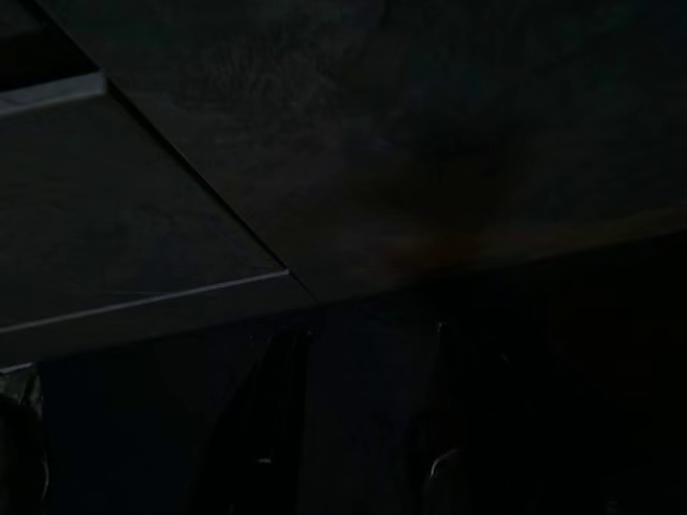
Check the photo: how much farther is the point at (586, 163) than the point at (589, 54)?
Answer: The point at (586, 163) is 8.2 centimetres farther back.
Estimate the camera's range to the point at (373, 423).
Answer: The camera is 56.7 centimetres from the point at (373, 423).
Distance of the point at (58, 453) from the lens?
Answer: 63.2 centimetres from the camera.
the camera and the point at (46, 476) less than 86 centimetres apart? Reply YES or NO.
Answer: YES
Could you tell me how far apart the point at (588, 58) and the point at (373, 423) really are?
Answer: I get 51.5 centimetres.
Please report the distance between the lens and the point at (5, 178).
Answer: 15.6 centimetres or so.
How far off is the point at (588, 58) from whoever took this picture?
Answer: Roughly 13.7 centimetres from the viewpoint.
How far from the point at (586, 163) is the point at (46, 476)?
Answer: Just about 80.3 centimetres.
